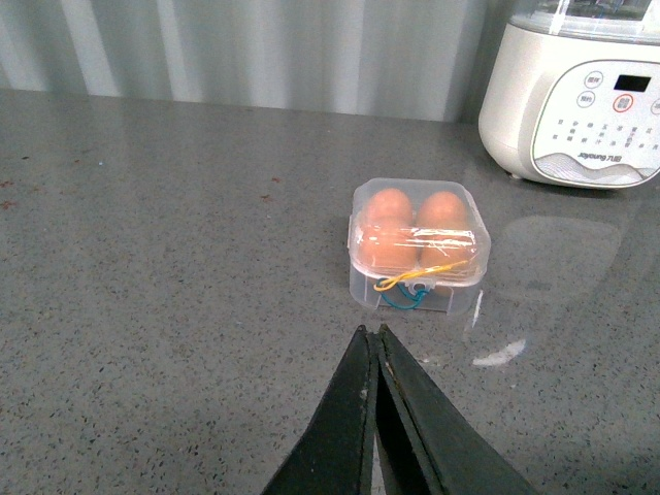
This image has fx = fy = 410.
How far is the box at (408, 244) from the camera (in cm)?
28.8
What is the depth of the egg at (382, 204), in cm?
32.1
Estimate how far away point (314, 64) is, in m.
0.686
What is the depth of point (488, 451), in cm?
6.2
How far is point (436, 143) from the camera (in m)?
0.622
